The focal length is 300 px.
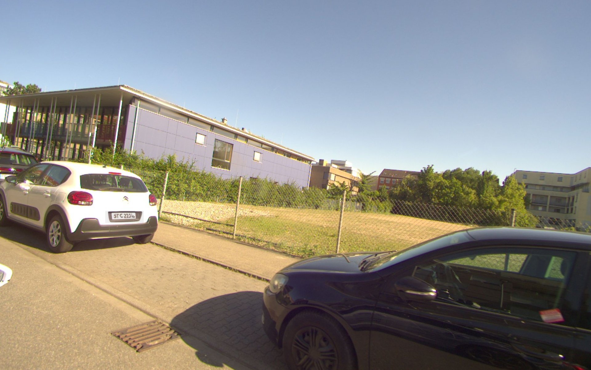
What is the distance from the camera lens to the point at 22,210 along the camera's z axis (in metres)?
5.61

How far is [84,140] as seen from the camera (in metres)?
26.2

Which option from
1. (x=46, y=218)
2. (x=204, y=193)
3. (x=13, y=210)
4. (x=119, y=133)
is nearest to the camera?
(x=46, y=218)

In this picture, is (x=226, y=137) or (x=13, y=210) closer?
(x=13, y=210)

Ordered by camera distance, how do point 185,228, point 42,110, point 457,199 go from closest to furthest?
point 185,228 → point 42,110 → point 457,199

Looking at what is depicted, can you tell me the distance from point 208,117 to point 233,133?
357 centimetres

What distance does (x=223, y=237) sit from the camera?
315 inches

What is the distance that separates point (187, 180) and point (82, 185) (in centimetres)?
1152

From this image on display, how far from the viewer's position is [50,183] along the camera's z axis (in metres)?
5.55

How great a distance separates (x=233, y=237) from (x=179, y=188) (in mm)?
8839

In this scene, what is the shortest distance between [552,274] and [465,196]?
57219mm

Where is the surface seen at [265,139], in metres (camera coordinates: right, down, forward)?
(-3.91, -6.48, 38.16)

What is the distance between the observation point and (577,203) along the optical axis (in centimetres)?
7342

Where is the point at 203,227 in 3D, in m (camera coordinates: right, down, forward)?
(-2.82, 0.98, 9.13)

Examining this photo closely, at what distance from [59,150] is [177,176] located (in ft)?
83.0

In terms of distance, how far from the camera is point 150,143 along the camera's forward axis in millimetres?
24634

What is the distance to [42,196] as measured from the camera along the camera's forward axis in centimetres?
536

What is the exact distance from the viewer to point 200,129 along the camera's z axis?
94.5 ft

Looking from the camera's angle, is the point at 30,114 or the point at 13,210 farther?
the point at 30,114

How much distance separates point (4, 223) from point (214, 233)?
14.4 ft

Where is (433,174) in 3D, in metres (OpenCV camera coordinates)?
(27.17, -3.70, 60.51)

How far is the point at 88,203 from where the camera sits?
5.10 metres
